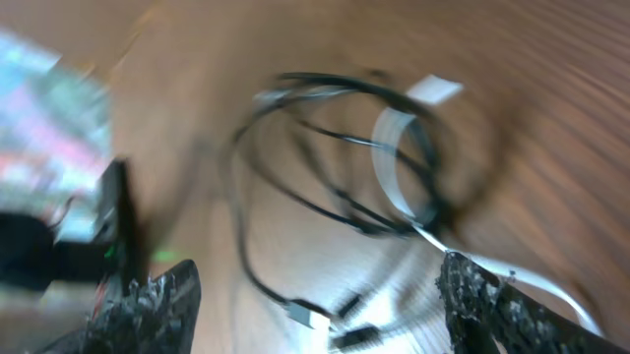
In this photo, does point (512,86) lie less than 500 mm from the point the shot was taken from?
Yes
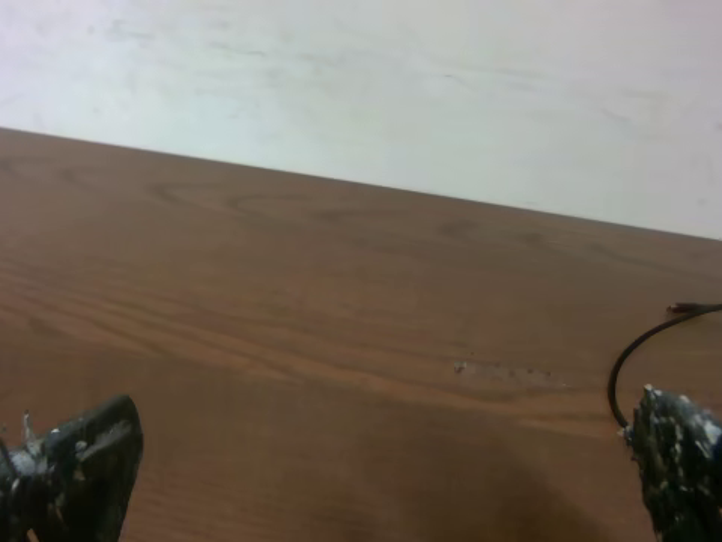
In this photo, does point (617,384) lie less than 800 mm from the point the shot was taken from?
Yes
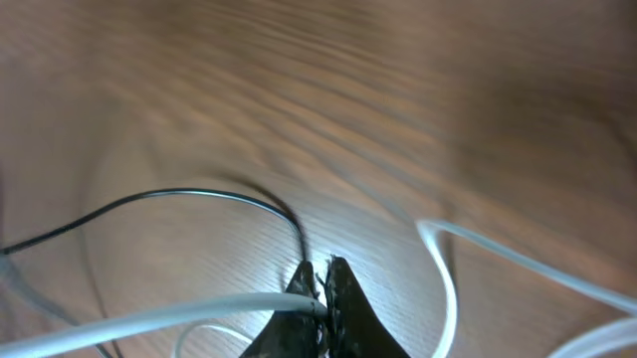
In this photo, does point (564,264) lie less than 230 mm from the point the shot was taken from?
Yes
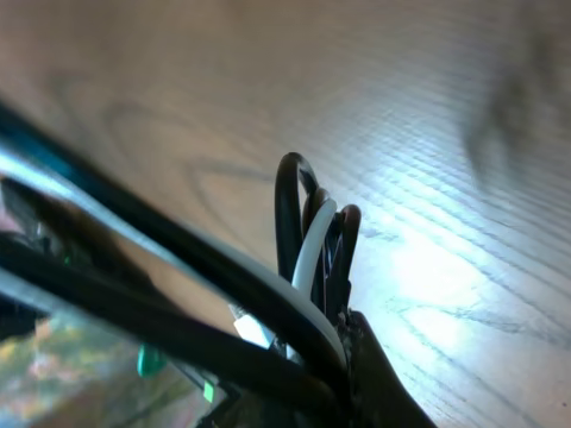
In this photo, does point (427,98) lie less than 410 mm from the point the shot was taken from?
Yes
